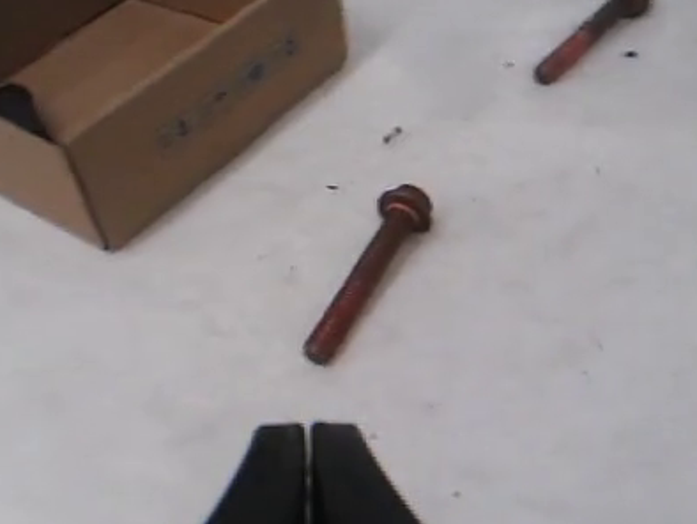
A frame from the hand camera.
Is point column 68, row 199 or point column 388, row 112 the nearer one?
point column 68, row 199
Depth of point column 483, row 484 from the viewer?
235 millimeters
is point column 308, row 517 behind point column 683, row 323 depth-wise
no
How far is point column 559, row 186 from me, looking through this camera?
317 millimeters
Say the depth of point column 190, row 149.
327 millimeters
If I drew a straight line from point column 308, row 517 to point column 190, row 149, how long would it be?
244 millimeters
